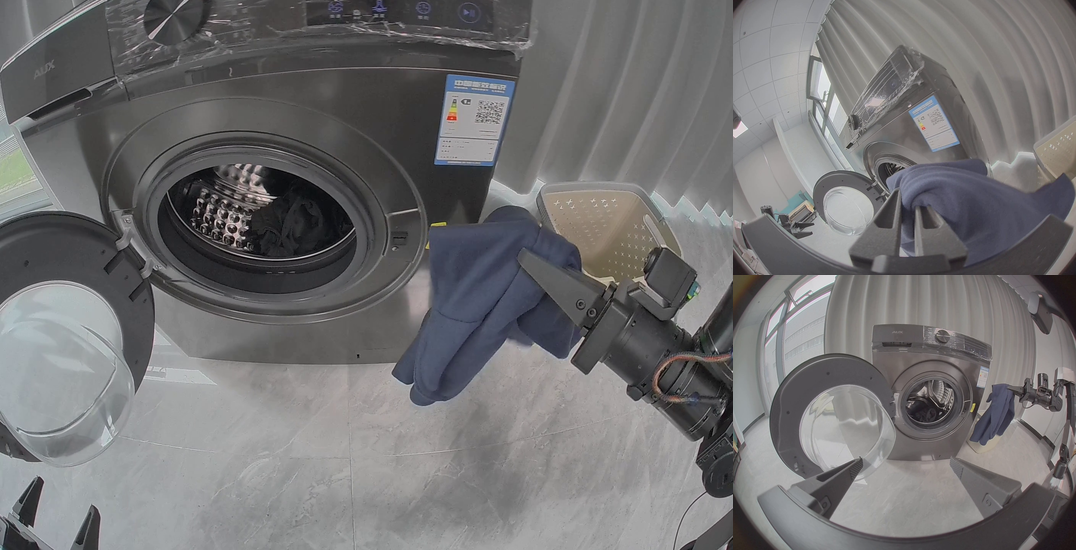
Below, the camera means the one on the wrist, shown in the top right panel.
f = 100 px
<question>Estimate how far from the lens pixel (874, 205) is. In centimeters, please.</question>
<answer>50.9 cm</answer>
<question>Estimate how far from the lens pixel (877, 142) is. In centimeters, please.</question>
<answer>35.2 cm</answer>
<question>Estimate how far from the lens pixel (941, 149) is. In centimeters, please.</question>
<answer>22.2 cm</answer>
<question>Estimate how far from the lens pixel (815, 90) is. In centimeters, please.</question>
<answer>215.4 cm</answer>
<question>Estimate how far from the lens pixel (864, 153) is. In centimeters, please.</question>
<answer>44.6 cm</answer>
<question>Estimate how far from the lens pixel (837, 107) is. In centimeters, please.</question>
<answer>200.5 cm</answer>
